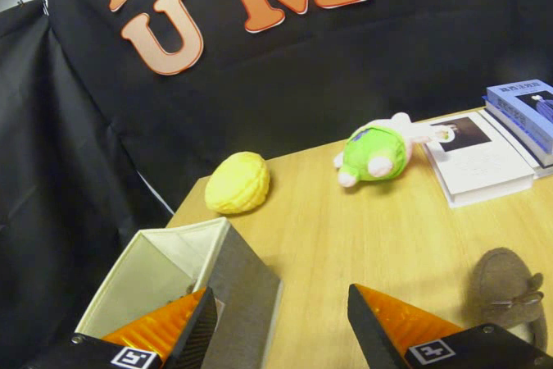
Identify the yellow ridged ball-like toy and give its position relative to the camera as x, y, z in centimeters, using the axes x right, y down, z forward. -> (-9.0, 0.9, 57.4)
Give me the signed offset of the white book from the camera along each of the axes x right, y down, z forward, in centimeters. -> (35.2, -3.8, 37.8)
